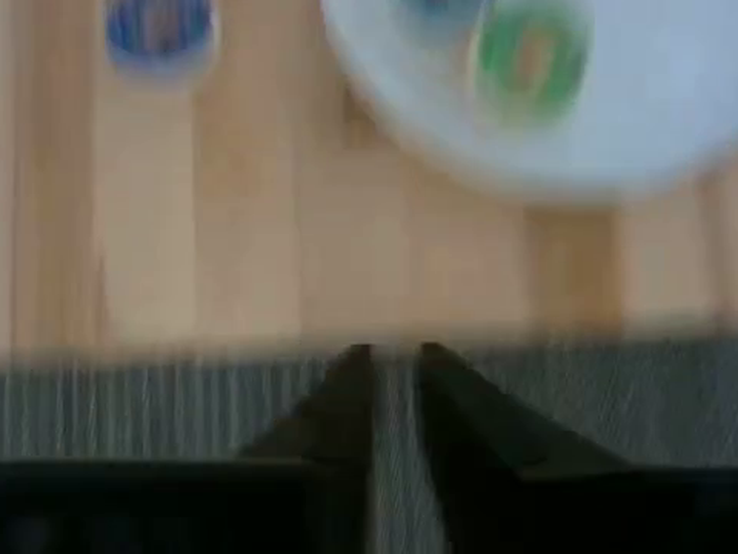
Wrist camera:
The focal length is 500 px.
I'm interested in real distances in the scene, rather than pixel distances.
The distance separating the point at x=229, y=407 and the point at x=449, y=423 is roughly 0.140 meters.
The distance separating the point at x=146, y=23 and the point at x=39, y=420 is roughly 0.175 meters.
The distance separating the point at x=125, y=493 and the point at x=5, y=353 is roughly 0.216 meters.
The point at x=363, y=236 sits 0.210 meters from the camera.
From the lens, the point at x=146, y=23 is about 0.216 meters away.
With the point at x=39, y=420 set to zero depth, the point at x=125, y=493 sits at -0.163 meters.
